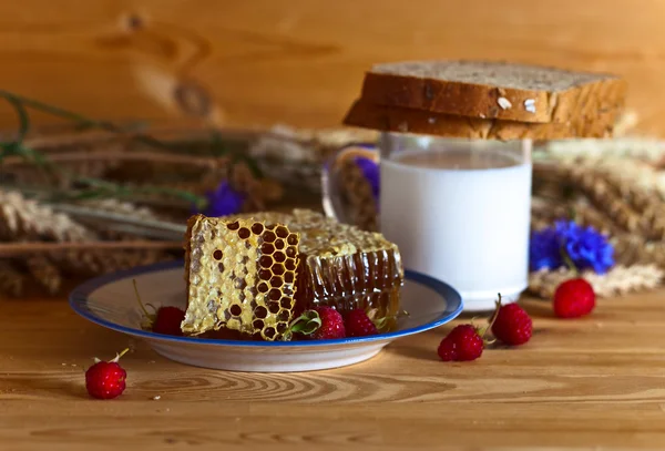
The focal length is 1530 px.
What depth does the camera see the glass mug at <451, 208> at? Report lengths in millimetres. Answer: 840 millimetres
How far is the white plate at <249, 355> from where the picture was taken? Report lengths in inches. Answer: 29.2 inches
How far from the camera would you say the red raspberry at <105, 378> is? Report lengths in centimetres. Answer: 71.2 centimetres
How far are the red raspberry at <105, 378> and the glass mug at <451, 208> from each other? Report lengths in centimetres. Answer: 22.8 centimetres
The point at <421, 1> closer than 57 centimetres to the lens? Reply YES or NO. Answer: NO
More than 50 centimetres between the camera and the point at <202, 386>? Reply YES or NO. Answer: YES
